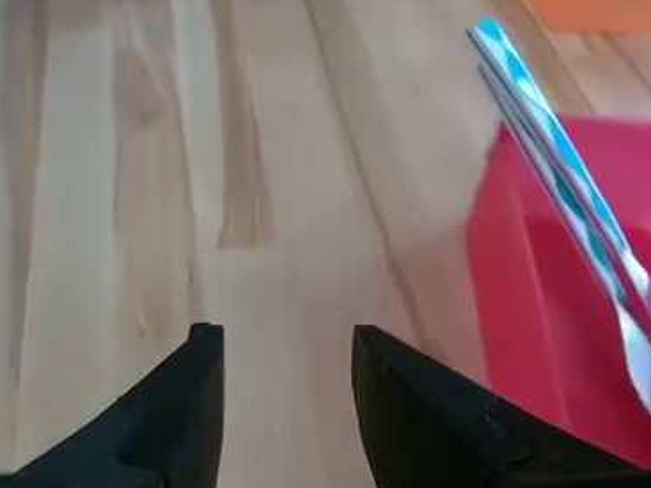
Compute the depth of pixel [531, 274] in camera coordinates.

9.1 in

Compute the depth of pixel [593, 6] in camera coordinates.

16.7 in

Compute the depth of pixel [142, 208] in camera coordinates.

12.0 in

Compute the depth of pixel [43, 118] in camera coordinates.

13.1 in

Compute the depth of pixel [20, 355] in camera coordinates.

9.8 in

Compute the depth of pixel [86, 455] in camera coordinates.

2.2 in

